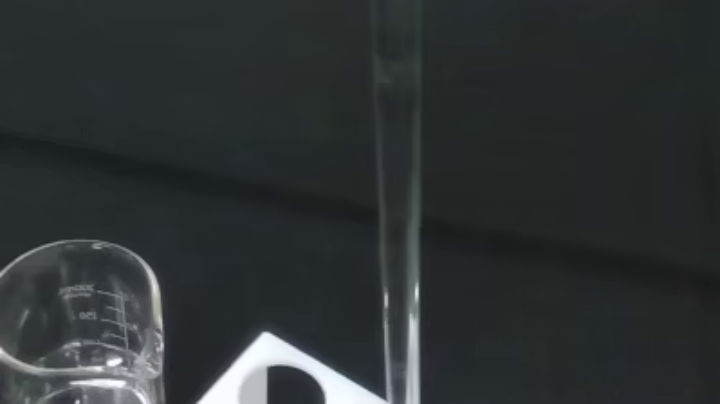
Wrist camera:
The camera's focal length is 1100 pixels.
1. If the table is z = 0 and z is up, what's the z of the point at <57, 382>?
8.4 cm
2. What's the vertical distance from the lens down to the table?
41.3 cm
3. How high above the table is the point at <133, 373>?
8.6 cm
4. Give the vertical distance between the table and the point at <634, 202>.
0.0 cm
